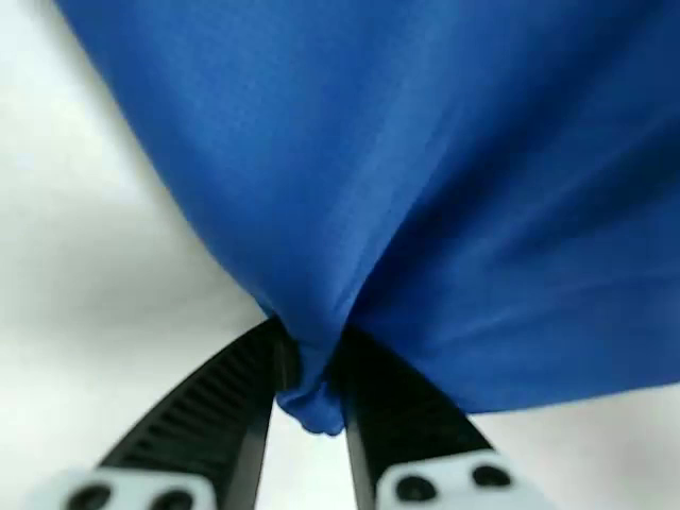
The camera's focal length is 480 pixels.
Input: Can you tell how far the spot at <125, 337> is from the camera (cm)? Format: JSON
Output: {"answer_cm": 12.0}
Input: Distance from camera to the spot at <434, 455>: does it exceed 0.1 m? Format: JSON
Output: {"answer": false}
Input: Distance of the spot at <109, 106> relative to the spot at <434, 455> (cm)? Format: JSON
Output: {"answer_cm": 8.7}
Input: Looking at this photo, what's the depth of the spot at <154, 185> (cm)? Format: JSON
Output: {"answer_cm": 10.1}
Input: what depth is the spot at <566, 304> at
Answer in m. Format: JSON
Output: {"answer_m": 0.136}
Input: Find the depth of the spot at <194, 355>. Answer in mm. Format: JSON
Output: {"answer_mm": 123}
